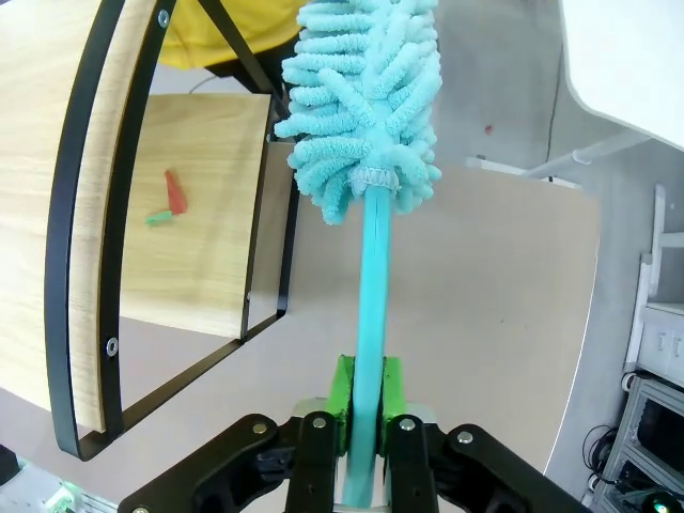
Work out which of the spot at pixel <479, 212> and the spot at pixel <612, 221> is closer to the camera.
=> the spot at pixel <479, 212>
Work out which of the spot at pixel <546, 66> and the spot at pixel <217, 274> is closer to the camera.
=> the spot at pixel <217, 274>
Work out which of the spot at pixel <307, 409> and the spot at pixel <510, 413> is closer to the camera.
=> the spot at pixel <307, 409>
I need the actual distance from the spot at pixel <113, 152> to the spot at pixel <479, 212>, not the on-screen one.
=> approx. 40.8 cm
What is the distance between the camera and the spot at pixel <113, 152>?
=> approx. 11.6 cm
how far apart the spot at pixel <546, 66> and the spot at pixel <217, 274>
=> approx. 154.6 cm
